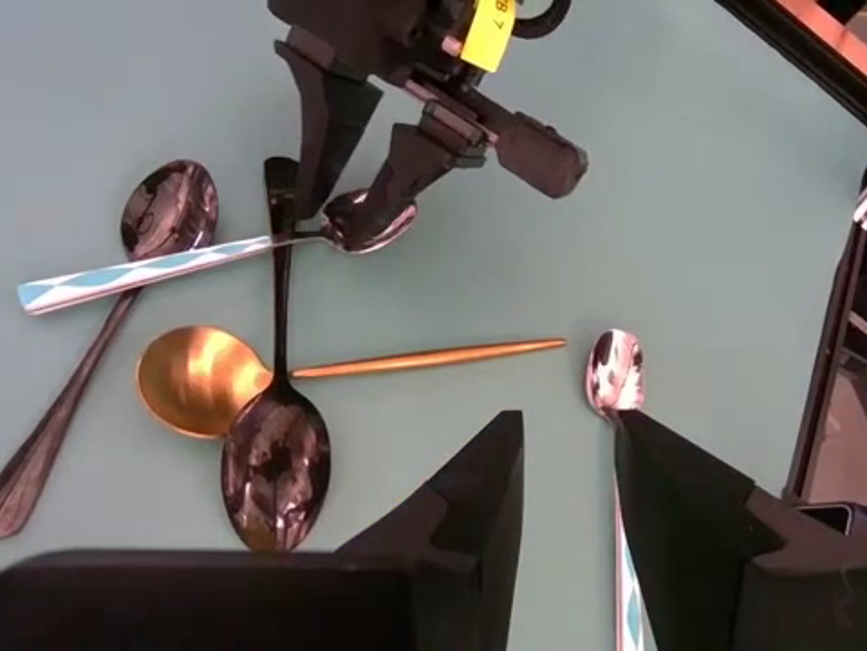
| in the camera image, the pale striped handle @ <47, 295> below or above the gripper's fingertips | Above |
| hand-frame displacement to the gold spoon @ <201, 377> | 13.8 centimetres to the left, 4.3 centimetres down and 12.0 centimetres forward |
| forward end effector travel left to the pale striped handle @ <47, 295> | 13.3 centimetres |
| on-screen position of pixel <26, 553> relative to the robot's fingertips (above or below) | Below |
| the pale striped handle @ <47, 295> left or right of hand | Left |
